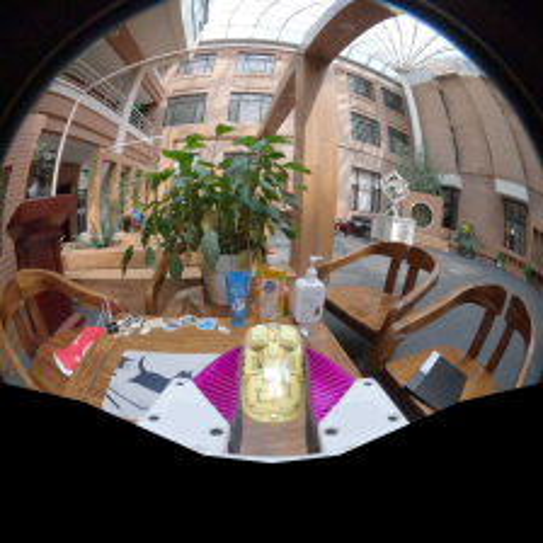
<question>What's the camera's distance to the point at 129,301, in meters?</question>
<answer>1.46 meters</answer>
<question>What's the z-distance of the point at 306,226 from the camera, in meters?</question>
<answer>1.63 meters</answer>
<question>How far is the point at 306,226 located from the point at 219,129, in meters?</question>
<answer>1.02 meters</answer>
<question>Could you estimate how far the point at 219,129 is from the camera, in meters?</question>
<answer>0.81 meters</answer>
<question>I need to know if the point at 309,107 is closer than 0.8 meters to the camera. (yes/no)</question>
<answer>No</answer>
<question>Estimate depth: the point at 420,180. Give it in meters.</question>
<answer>6.08 meters</answer>
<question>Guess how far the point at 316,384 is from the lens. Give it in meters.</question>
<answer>0.10 meters</answer>
